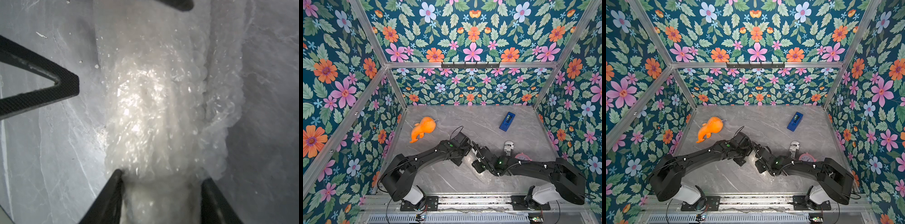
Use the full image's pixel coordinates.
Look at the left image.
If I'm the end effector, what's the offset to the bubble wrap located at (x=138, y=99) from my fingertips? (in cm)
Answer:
left 1.0 cm, up 4.5 cm and forward 1.3 cm
